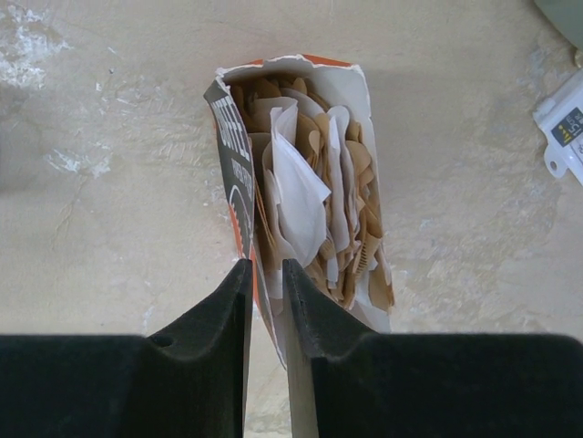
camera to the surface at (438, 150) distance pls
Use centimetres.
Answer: It's about 30.2 centimetres away.
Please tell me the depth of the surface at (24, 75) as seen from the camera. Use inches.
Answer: It's 9.9 inches away.
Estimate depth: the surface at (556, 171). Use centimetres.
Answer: 31.0 centimetres from the camera.
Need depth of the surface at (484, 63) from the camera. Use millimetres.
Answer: Looks like 289 millimetres.
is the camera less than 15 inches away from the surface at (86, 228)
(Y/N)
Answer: Y.
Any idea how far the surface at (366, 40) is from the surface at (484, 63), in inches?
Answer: Straight line: 3.5 inches.
